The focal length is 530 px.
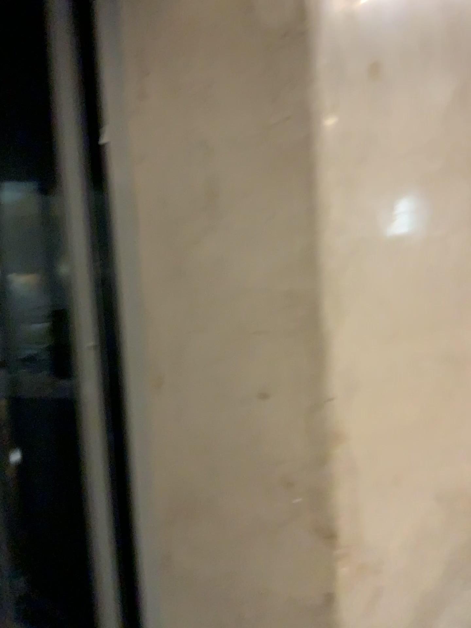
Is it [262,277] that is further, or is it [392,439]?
[392,439]

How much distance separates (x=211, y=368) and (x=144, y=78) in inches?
33.4

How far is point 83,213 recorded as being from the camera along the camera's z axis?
1.57 m

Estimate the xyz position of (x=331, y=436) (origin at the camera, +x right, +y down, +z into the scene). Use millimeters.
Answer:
(239, 314, 1324)

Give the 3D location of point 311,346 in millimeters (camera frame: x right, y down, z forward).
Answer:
(189, 85, 1326)

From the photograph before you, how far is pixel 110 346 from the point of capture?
1645 mm

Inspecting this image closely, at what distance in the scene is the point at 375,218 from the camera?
1430mm

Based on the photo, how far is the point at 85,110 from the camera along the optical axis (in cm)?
156

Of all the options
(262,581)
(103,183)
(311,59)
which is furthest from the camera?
(103,183)

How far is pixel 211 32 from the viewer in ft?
4.52

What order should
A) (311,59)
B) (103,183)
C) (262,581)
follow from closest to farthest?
(311,59)
(262,581)
(103,183)

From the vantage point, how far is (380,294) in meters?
1.46

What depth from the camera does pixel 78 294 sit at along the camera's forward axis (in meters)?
1.59

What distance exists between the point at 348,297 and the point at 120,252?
0.68 meters

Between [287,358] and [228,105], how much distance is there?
26.6 inches

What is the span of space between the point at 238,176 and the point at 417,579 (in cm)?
135

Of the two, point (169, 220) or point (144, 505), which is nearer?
point (169, 220)

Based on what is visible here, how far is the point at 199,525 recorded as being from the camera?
5.18 ft

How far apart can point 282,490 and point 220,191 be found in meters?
0.82

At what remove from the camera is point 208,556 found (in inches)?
61.8

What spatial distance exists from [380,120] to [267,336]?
666 millimetres

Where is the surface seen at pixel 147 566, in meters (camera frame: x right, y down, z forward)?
(-0.29, 0.82, 1.68)

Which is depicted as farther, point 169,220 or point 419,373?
point 419,373
